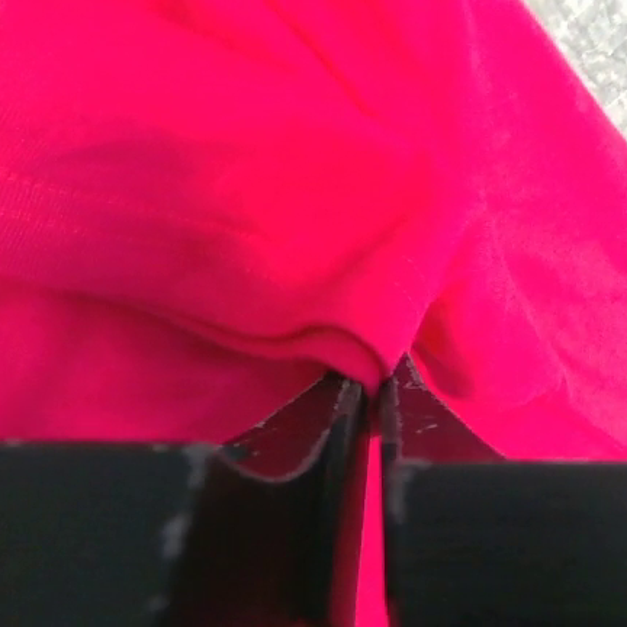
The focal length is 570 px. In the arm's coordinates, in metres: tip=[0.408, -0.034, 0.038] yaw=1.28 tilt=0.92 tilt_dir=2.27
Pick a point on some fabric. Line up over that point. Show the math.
Fabric: pixel (246, 163)
Where the gripper would land: (359, 342)
Offset right in the picture ≈ -0.032 m
Offset up in the picture ≈ 0.047 m
Picture right, in the arm's axes = (cos(yaw), sin(yaw)) = (cos(1.28), sin(1.28)) = (0.287, 0.958)
Picture up, in the arm's axes = (-sin(yaw), cos(yaw)) = (-0.958, 0.287)
Move = offset right × picture right + offset up × picture up = -0.032 × (0.287, 0.958) + 0.047 × (-0.958, 0.287) = (-0.054, -0.017) m
Goal = tip + move = (0.408, -0.034) + (-0.054, -0.017) = (0.354, -0.051) m
Distance to move = √((-0.054)² + (-0.017)²) = 0.057 m
Lined up before moving (within 0.02 m)? 0.057 ≥ 0.02, so no
